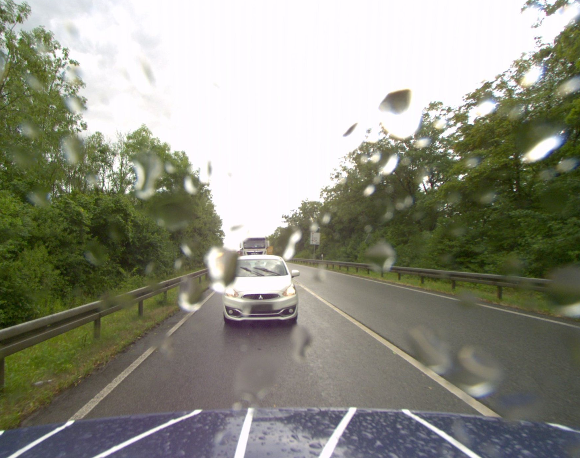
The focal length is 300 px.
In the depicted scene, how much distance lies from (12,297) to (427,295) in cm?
1250

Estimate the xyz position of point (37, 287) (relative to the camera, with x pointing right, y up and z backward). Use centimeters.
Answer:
(-700, -158, -737)

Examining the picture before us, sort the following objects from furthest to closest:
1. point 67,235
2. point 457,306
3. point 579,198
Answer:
1. point 579,198
2. point 67,235
3. point 457,306

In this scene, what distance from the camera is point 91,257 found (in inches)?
433

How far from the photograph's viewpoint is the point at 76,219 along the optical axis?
32.2 ft

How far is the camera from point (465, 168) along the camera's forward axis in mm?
15440

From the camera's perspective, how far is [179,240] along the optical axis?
26845 mm

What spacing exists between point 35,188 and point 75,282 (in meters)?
4.81

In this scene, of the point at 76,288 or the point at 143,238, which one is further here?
the point at 143,238

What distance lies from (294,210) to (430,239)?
46.3 m

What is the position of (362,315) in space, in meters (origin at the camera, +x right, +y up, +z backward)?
(1.79, -2.22, -7.79)

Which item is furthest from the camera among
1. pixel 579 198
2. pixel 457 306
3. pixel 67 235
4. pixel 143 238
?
pixel 143 238

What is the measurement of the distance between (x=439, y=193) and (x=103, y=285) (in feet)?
59.1

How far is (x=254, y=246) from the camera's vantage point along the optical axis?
97.6 feet

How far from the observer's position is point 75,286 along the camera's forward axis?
10035mm

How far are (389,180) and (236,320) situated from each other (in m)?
24.8

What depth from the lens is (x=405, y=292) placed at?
12.1 metres

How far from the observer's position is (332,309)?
8.42m

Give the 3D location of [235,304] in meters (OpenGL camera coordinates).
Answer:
(-1.17, -1.57, -6.05)

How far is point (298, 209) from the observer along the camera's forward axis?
63.6 m

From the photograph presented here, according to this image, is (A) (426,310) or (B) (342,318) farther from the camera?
(A) (426,310)

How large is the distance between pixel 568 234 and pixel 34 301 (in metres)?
15.0

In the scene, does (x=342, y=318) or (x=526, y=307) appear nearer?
(x=342, y=318)
